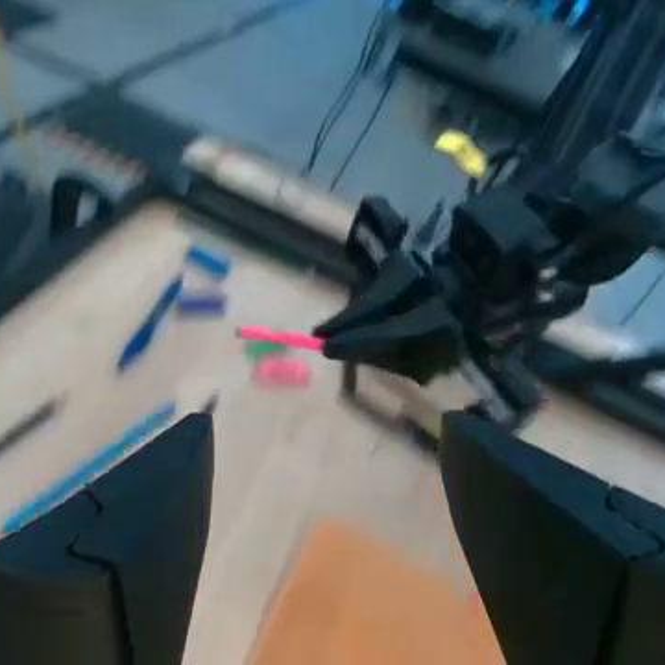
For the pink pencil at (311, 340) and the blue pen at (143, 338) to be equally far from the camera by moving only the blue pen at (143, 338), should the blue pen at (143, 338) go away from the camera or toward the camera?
toward the camera
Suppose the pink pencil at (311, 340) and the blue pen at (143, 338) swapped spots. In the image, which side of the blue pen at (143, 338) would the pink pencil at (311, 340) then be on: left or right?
left
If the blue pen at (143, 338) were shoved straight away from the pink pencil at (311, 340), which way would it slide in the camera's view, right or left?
left
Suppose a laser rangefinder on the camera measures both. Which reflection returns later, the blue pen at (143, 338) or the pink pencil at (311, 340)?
the blue pen
